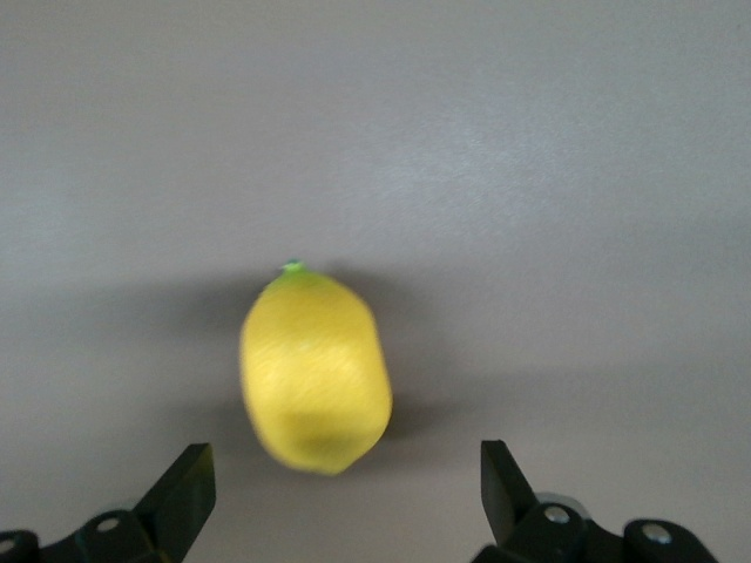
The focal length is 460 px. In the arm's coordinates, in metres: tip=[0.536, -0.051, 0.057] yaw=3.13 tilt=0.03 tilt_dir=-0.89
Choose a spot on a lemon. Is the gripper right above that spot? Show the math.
Lemon: pixel (317, 387)
Where the gripper would land: (352, 426)
Error right in the picture ~ -0.013 m
Error up in the picture ~ 0.018 m
Picture right, in the arm's axes = (cos(yaw), sin(yaw)) = (cos(3.13), sin(3.13)) = (-1.000, 0.012)
Picture up, in the arm's axes = (-sin(yaw), cos(yaw)) = (-0.012, -1.000)
Move = error right * picture right + error up * picture up = -0.013 * (-1.000, 0.012) + 0.018 * (-0.012, -1.000) = (0.013, -0.018) m
Goal = tip + move = (0.536, -0.051) + (0.013, -0.018) = (0.549, -0.069) m
Length of the move = sqrt(0.013**2 + (-0.018)**2) = 0.022 m
Lined up (within 0.02 m)? 0.022 >= 0.02, so no
